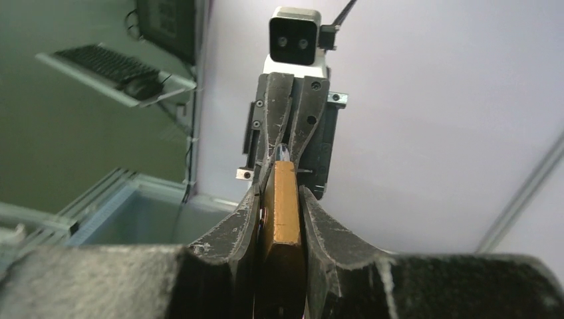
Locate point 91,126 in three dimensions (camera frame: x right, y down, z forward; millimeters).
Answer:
(-1021, -175, 1506)

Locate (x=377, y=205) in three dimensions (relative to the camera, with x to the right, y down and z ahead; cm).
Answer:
(30.9, 15.3, 95.0)

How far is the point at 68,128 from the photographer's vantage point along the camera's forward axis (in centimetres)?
151.8

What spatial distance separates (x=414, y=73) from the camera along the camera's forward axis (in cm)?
74.3

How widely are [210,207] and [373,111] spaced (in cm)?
58.9

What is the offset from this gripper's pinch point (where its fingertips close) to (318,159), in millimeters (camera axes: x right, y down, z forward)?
(29, -17, 74)

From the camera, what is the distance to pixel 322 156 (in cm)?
22.9

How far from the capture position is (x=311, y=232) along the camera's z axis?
0.289ft

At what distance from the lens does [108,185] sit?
3.029 ft

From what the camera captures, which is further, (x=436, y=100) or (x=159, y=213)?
(x=159, y=213)

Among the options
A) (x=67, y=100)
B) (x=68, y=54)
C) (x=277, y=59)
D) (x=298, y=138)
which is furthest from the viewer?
(x=67, y=100)

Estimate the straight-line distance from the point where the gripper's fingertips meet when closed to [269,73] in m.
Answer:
0.131

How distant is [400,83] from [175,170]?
2.606ft

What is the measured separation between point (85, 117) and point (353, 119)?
4.608 ft

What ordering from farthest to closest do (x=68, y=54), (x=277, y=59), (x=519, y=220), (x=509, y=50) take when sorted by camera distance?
(x=519, y=220) → (x=68, y=54) → (x=509, y=50) → (x=277, y=59)

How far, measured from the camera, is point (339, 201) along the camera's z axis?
96.2 cm

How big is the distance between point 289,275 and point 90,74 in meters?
0.839

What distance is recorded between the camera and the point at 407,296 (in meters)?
0.032

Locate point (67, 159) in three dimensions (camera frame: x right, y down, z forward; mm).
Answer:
(-1243, 1, 1629)

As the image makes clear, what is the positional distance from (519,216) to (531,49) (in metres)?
0.490

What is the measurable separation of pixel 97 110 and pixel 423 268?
1.759 meters

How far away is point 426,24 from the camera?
686mm

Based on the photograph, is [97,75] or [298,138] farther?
[97,75]

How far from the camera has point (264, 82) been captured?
9.14 inches

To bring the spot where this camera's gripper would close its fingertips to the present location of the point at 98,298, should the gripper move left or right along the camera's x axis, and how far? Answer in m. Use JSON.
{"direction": "left", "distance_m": 0.019}

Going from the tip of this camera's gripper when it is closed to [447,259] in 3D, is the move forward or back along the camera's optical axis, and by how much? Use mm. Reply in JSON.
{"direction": "back", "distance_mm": 115}

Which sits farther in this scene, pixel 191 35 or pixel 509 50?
pixel 509 50
